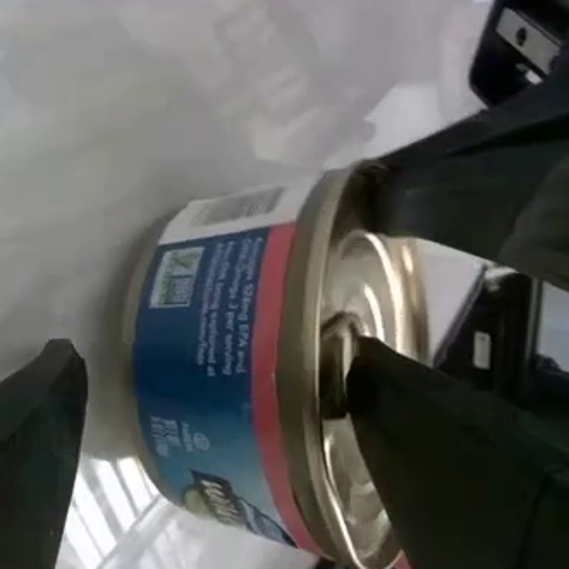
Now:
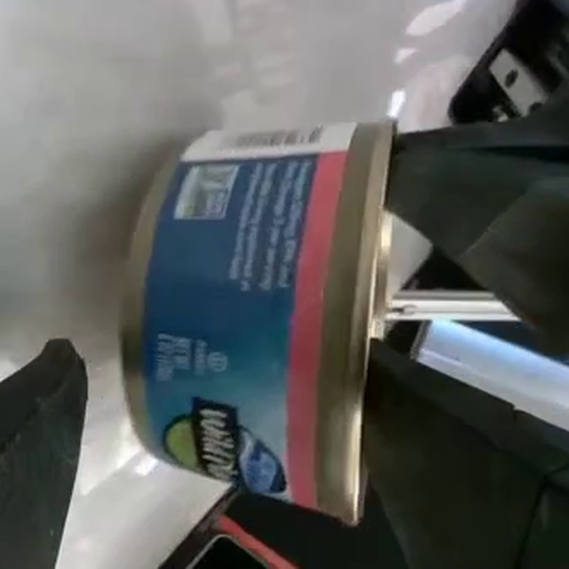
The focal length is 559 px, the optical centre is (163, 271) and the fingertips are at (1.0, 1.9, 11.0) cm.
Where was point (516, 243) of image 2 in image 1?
[557, 231]
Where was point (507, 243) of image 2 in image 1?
[546, 234]
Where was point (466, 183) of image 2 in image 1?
[472, 188]
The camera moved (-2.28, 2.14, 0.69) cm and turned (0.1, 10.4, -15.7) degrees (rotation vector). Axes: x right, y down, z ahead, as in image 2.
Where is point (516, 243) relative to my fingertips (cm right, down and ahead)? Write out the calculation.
Same point in image 1: (557, 231)
Lens distortion: small
Corrected for the turn = (557, 231) rotated by (-0.1, -10.4, 15.7) degrees = (419, 320)
Parallax in x = 419 − 516 = -97 px
Pixels from centre = 419 − 163 = 256 px
Depth = (focal length × move right − pixels from centre × move ahead) / parallax = (559 × (-2.28) − 256 × 0.69) / (-97) = (-1274.52 − 176.64) / (-97) = -1451.16 / (-97) = 15.0 cm
Right of the camera = (x − centre x) × depth / focal length = (516 − 163) × 15.0 / 559 = 9.5 cm
Down from the camera = (y − centre y) × depth / focal length = (243 − 271) × 15.0 / 559 = -0.8 cm
From the fingertips = (right, down, depth) − fingertips = (9.5, -0.8, 15.0) − (1.0, 1.9, 11.0) = (8.5, -2.7, 4.0) cm
If I closed now, would that point be between the fingertips? no
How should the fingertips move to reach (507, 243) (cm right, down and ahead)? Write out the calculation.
Same point in image 1: (546, 234)
Lens distortion: small
Corrected for the turn = (546, 234) rotated by (-0.1, -10.4, 15.7) degrees = (409, 320)
Parallax in x = 409 − 507 = -98 px
Pixels from centre = 409 − 163 = 246 px
Depth = (focal length × move right − pixels from centre × move ahead) / parallax = (559 × (-2.28) − 246 × 0.69) / (-98) = (-1274.52 − 169.74) / (-98) = -1444.26 / (-98) = 14.7 cm
Right of the camera ≈ 9.2 cm
Down from the camera ≈ -0.8 cm
From the fingertips = (right, down, depth) − fingertips = (9.2, -0.8, 14.7) − (1.0, 1.9, 11.0) = (8.2, -2.7, 3.7) cm
If I closed now, would that point be between the fingertips? no
